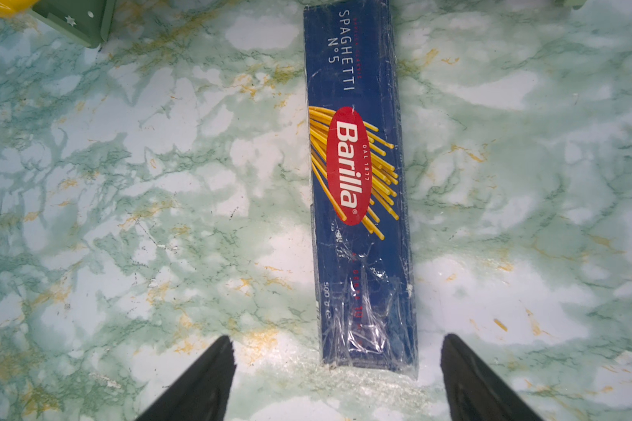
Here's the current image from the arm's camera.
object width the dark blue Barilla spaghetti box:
0.066 meters
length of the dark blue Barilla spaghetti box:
0.260 meters
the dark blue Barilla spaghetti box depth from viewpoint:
0.177 meters
